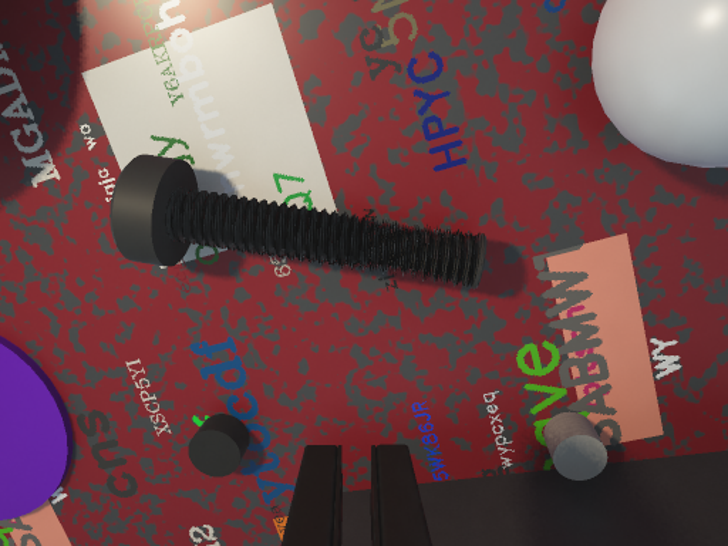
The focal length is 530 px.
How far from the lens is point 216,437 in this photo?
0.22m

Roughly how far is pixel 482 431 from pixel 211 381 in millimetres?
116

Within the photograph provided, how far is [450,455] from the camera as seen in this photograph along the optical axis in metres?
0.23

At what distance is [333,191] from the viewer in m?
0.20

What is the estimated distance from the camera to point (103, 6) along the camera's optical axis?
0.625ft

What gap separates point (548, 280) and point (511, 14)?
94 mm

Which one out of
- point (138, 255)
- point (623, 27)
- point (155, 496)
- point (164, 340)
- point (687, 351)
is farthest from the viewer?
point (155, 496)

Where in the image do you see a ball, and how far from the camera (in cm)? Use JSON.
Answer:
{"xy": [666, 77], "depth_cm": 12.9}

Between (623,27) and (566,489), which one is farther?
(566,489)

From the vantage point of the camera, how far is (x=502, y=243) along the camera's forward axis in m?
0.20

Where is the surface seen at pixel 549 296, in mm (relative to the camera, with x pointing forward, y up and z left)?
(202, -9, -70)

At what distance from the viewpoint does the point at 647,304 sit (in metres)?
0.20

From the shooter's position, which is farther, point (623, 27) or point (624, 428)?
point (624, 428)

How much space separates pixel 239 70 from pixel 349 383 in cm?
12.8

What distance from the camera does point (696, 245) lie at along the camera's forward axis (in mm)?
192

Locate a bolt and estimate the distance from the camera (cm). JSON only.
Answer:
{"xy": [212, 219], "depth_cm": 17.8}

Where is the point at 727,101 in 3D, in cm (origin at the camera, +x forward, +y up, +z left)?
(12.4, 4.0, -8.4)

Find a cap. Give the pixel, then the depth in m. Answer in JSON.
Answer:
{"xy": [575, 447], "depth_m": 0.200}

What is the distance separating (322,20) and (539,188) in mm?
96

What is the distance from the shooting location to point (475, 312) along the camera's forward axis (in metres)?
0.21
